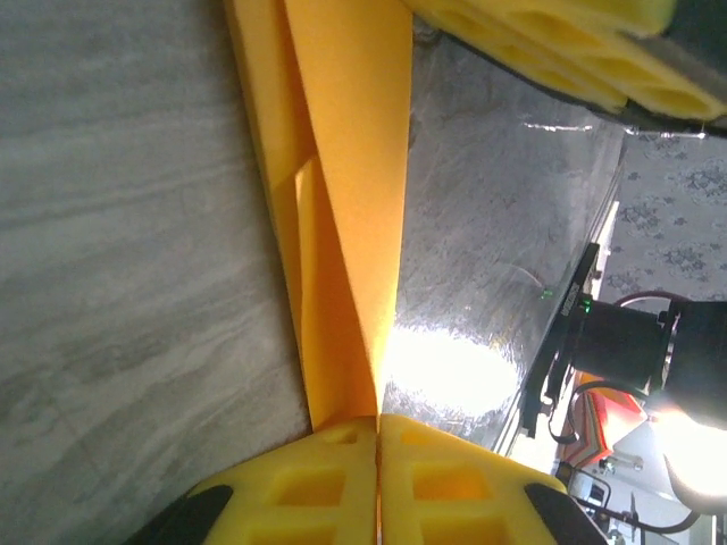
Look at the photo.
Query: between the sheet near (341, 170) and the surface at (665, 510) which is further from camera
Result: the surface at (665, 510)
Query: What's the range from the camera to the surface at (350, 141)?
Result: about 7.1 centimetres
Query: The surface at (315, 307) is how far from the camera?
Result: about 7.6 centimetres
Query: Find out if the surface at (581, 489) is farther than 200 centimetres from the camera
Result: yes
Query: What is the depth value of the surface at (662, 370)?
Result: about 32.5 centimetres
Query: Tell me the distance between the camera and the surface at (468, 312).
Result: about 15.5 centimetres
